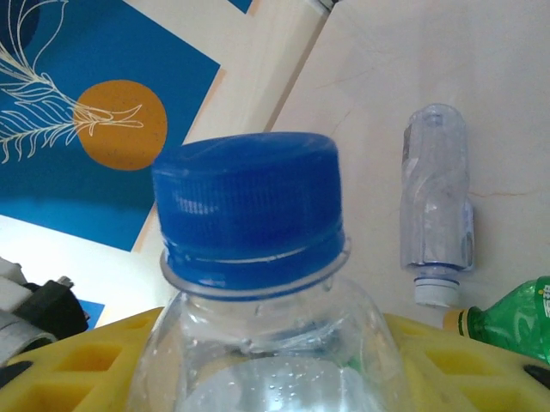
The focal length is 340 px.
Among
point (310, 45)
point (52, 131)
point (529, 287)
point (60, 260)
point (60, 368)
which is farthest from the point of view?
point (310, 45)

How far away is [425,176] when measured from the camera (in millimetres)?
288

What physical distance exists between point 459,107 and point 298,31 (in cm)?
46.2

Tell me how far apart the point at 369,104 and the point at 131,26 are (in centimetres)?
41.7

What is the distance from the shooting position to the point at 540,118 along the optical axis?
0.28 metres

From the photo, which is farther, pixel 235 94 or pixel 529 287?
pixel 235 94

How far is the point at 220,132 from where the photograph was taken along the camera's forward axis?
2.247ft

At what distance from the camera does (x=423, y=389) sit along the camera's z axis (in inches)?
2.38

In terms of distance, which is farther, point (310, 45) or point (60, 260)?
point (310, 45)

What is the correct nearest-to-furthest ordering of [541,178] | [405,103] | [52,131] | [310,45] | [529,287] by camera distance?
[529,287] < [541,178] < [405,103] < [52,131] < [310,45]

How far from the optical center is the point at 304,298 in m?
0.07

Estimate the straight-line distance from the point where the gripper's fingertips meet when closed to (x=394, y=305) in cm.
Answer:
26.3

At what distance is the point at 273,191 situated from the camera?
0.07 meters

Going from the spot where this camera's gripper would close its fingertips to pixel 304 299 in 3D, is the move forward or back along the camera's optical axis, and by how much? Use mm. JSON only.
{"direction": "back", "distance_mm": 20}

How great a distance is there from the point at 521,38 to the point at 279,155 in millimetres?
374

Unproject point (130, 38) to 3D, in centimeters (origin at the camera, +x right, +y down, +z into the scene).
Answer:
(-24.2, -28.4, 56.6)

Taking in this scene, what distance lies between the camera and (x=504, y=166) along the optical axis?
11.35 inches

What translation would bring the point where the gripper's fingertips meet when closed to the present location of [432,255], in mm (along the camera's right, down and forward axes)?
(121, 4, 165)

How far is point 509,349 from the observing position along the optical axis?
0.20m

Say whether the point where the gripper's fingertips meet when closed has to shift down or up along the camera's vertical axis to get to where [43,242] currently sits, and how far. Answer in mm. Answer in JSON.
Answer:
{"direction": "down", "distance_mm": 31}

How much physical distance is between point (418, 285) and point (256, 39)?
57.8 cm

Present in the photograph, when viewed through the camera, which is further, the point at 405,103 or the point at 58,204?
the point at 58,204

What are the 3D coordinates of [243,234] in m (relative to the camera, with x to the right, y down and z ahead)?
(-0.006, 0.006, 0.067)

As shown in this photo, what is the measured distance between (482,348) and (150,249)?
687 mm

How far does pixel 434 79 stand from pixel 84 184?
57.1 cm

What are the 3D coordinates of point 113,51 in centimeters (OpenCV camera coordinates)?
(-26.8, -25.8, 56.0)

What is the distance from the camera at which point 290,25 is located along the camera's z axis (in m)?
0.69
